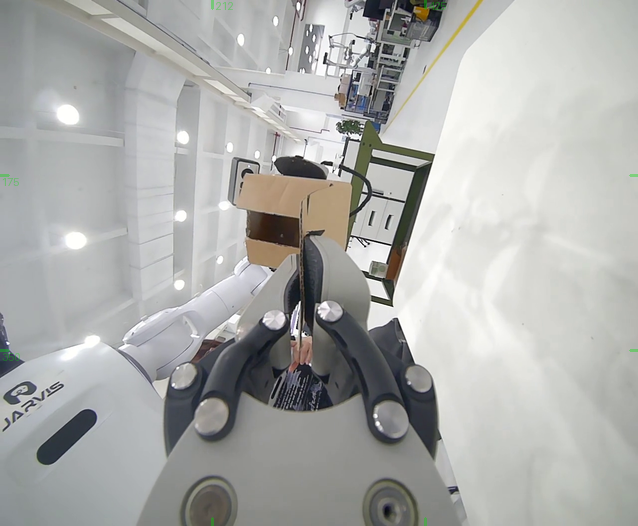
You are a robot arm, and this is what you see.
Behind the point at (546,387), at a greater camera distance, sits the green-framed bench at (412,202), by 1.029 m.
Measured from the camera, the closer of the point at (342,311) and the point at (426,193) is the point at (342,311).
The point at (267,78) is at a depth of 4.928 m.
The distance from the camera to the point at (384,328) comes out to 0.619 m.
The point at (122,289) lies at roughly 4.180 m from the camera.
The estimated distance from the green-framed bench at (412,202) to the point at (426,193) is 0.730 m.
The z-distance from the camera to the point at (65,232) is 3.302 m.
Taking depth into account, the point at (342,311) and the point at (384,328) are 0.593 m apart.
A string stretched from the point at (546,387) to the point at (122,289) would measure 5.325 m.
